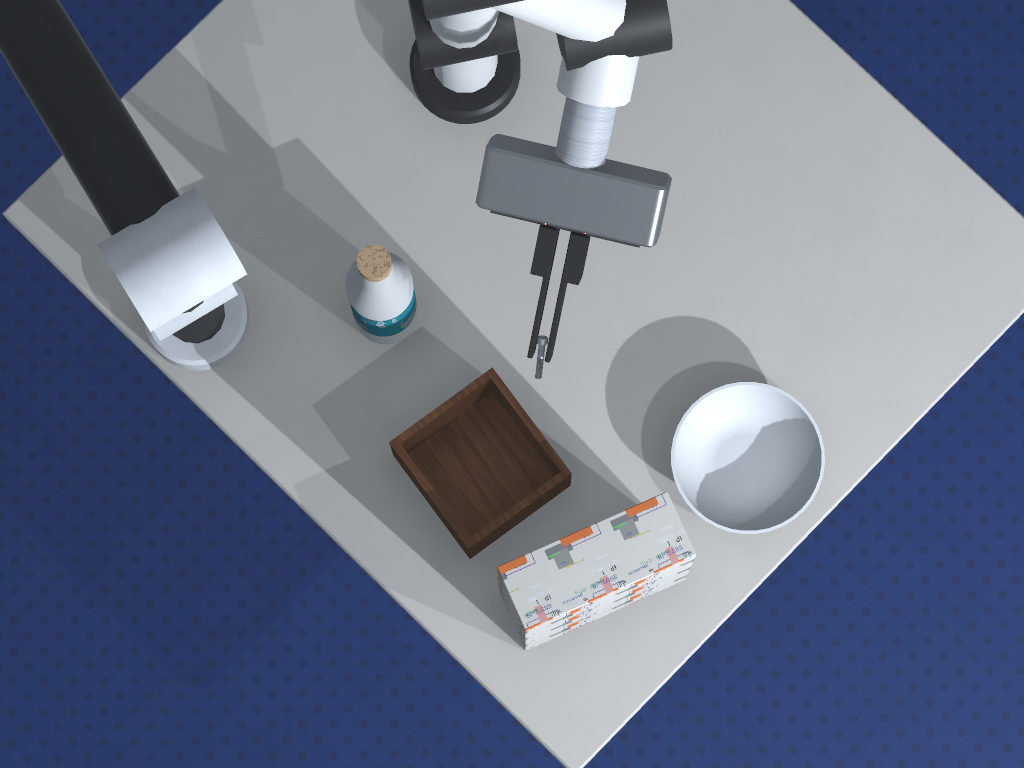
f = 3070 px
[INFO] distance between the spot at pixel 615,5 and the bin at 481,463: 0.58 m.
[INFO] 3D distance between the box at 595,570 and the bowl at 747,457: 0.27 m.
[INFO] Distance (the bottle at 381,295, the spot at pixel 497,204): 0.21 m.
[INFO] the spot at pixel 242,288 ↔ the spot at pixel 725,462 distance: 0.48 m.
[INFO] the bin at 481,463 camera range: 2.86 m.
